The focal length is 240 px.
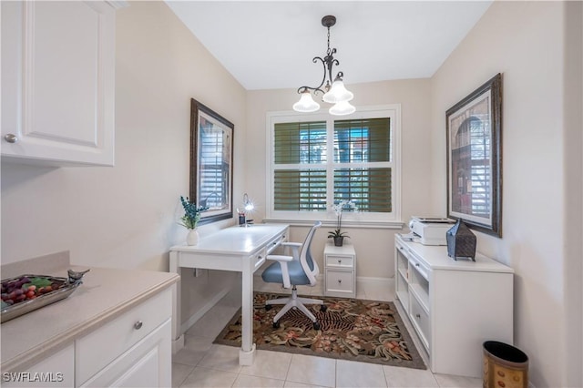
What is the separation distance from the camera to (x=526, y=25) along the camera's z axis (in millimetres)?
1551

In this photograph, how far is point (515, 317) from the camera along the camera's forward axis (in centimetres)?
162

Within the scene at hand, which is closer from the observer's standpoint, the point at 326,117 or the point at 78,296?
the point at 78,296

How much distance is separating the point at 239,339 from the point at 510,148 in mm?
2538

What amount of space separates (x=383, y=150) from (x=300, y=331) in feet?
7.89

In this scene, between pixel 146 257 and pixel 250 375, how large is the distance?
3.55 ft

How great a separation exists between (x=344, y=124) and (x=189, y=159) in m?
2.12

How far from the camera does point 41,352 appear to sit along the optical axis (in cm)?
59

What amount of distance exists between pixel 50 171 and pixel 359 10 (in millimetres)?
2303

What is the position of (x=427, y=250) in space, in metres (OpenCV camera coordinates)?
(1.16, 0.48, 2.05)

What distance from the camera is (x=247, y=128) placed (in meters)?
3.53

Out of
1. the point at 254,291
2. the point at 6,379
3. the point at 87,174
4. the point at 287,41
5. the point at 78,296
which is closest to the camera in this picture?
the point at 6,379

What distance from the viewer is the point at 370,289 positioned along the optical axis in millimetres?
3053

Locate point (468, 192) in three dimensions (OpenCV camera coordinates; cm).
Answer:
(161, -1, 218)

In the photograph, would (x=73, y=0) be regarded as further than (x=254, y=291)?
No

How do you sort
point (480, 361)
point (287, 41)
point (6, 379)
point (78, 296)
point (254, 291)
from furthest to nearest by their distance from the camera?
point (254, 291) > point (287, 41) > point (480, 361) > point (78, 296) > point (6, 379)

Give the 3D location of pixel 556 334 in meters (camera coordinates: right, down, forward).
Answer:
(1.45, 0.77, 1.32)

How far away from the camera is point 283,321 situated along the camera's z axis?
2307 millimetres

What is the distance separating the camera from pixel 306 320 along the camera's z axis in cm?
234

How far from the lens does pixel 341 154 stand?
3326mm

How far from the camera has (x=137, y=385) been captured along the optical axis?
91 centimetres

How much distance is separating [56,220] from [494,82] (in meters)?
2.90
